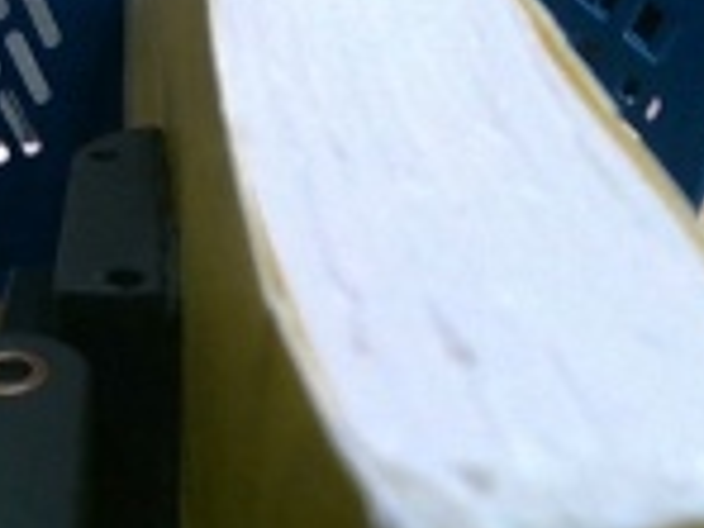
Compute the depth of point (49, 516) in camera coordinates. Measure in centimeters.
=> Depth: 6.1 centimeters.
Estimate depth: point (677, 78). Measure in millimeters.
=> Maybe 236 millimeters.
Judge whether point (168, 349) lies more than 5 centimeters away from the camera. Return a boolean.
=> true
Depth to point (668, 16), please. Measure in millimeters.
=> It's 237 millimeters away.
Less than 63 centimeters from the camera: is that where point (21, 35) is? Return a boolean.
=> true
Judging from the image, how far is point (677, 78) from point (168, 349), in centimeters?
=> Looks like 18.1 centimeters.
